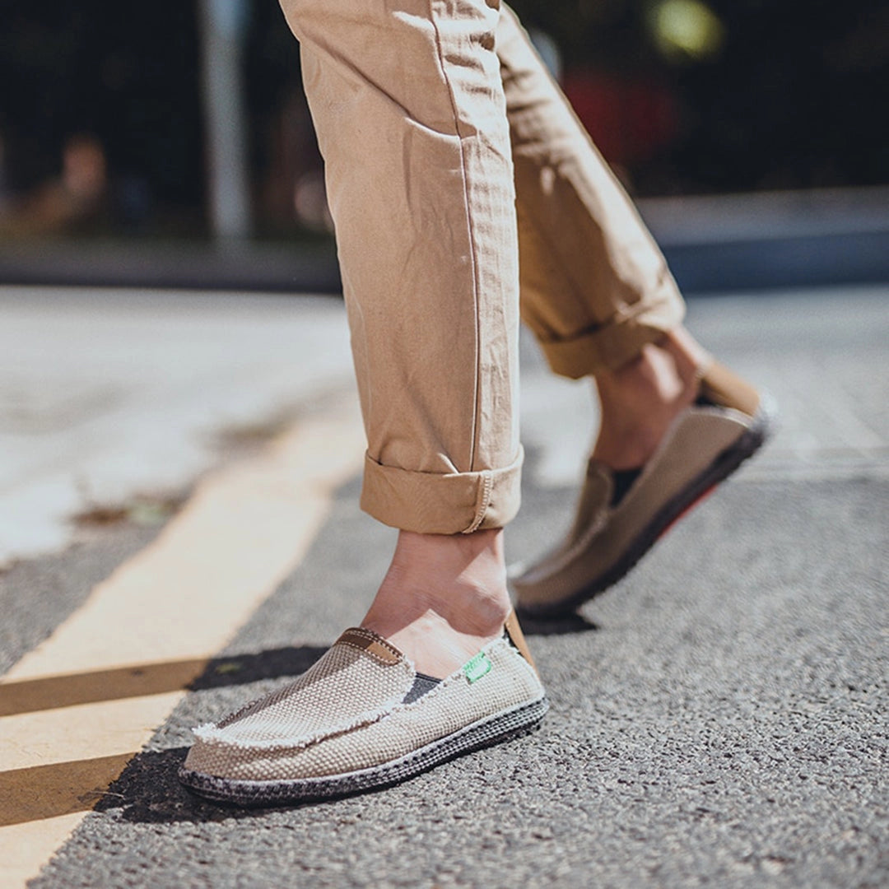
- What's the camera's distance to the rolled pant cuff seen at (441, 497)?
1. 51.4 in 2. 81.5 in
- 1
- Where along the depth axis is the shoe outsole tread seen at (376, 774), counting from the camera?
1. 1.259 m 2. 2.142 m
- 1
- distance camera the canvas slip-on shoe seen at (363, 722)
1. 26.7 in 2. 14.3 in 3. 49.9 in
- 3
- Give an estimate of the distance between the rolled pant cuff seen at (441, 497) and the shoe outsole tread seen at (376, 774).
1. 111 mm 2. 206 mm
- 2
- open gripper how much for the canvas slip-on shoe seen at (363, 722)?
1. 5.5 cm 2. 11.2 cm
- 2
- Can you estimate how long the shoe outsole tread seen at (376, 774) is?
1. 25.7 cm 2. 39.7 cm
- 1
